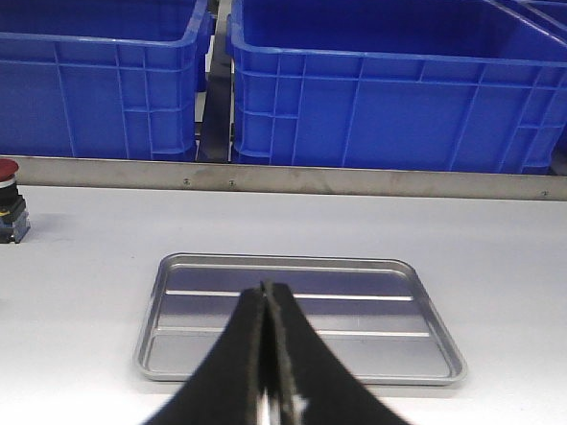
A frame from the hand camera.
Relative to the end effector, the tray @ (369, 307) falls on the right.
Along the gripper's pointing direction, the tray @ (369, 307) lies ahead of the fingertips by 0.247 m.
